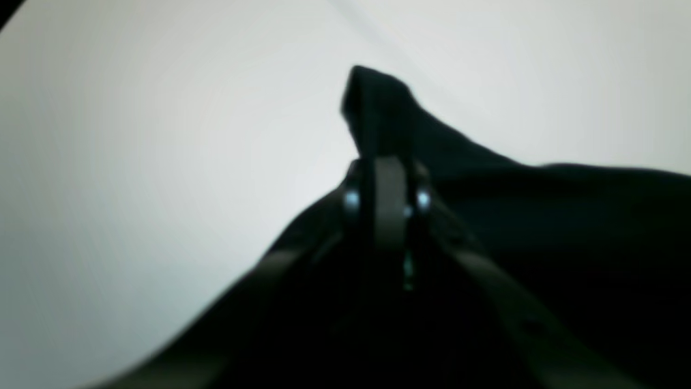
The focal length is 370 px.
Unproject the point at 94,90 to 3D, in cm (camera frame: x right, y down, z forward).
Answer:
(-17.8, -7.4, 28.1)

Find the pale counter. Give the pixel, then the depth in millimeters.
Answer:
(103, 126), 267 millimeters

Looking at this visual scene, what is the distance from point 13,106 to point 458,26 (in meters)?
0.335

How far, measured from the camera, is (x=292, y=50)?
295mm

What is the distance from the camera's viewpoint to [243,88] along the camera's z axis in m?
0.279

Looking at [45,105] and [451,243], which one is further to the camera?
[45,105]

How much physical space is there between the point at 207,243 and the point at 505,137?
8.10 inches

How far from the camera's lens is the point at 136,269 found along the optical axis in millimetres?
219

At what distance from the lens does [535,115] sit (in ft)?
0.850

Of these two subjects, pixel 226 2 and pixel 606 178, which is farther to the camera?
pixel 226 2

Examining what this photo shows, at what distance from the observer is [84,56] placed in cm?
29.6

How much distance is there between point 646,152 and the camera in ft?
0.794

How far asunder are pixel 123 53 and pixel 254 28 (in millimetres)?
99

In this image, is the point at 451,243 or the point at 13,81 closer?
the point at 451,243

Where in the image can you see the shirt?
(614, 242)

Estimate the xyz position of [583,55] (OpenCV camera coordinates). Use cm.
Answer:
(19.3, -11.2, 28.6)

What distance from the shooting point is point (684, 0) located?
0.316 meters

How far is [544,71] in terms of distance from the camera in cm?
28.0

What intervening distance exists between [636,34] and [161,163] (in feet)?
1.270
